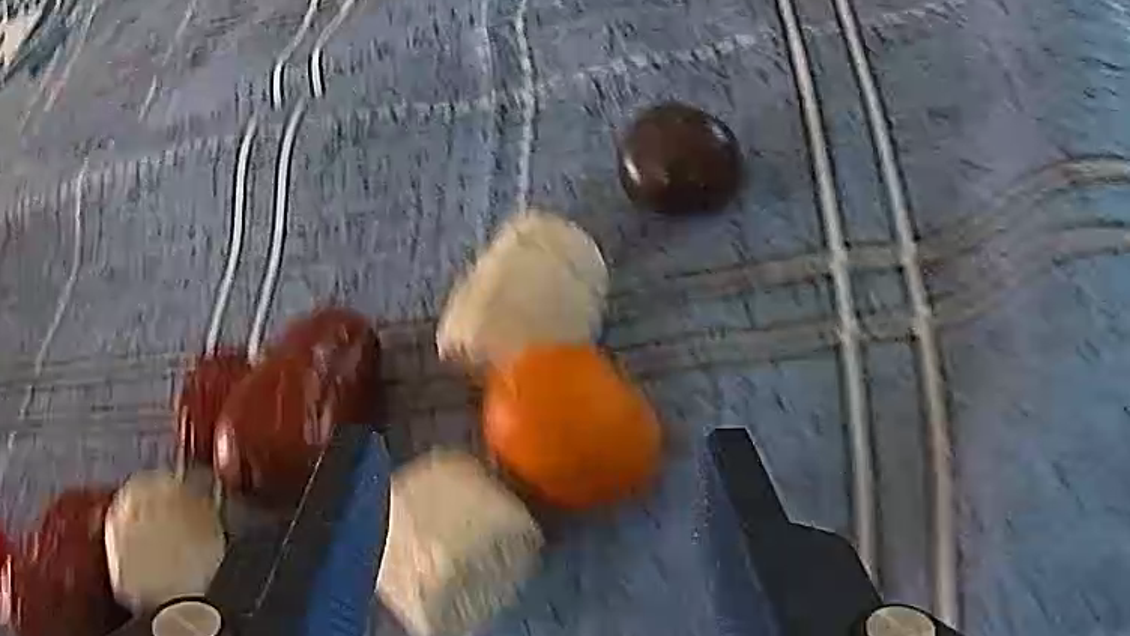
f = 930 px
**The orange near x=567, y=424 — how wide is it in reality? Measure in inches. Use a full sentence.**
The estimated width of the orange near x=567, y=424 is 1.2 inches.

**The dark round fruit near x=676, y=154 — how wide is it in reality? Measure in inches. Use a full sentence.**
The estimated width of the dark round fruit near x=676, y=154 is 1.0 inches.

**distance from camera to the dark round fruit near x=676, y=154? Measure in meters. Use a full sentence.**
The dark round fruit near x=676, y=154 lies at roughly 0.195 meters from the camera.

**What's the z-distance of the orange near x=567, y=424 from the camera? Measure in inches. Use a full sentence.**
The orange near x=567, y=424 has a depth from the camera of 5.9 inches.

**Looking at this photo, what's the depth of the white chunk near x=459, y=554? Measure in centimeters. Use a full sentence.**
From where the picture was taken, the white chunk near x=459, y=554 is about 14.0 centimeters away.

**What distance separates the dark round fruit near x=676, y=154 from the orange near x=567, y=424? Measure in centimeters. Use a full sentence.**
The distance of the dark round fruit near x=676, y=154 from the orange near x=567, y=424 is about 7.0 centimeters.

